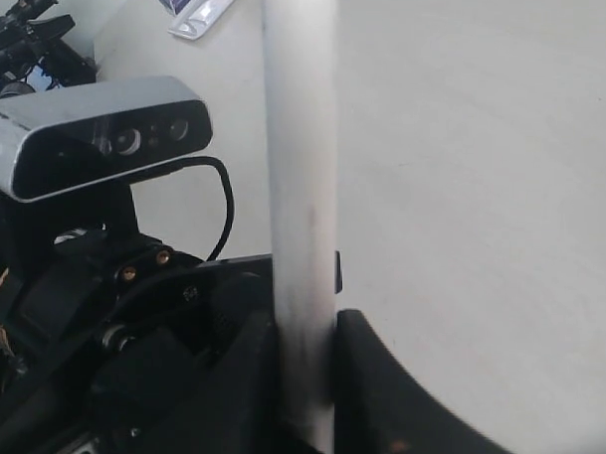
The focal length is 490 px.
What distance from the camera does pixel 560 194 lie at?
0.306 meters

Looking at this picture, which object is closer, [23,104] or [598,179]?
[23,104]

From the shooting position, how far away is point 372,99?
1.602ft

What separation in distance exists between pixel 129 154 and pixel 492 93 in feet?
1.040

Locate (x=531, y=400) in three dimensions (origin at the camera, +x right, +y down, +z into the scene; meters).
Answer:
(0.115, 0.088, 0.253)

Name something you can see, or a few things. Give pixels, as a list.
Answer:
- stick (303, 172)

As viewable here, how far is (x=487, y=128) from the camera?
0.374m

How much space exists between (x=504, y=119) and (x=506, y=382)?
0.198 m

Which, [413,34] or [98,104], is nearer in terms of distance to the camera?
[98,104]

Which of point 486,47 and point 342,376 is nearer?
point 342,376

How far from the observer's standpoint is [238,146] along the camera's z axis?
0.606 meters

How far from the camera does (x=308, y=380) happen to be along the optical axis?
0.331 feet

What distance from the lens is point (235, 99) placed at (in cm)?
68.9

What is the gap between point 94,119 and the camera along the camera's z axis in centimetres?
15.4

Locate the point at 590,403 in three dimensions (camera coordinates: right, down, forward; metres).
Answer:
(0.136, 0.084, 0.237)

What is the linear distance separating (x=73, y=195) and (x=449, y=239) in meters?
0.246

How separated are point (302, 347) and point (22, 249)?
11.4cm

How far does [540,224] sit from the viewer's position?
0.995 ft
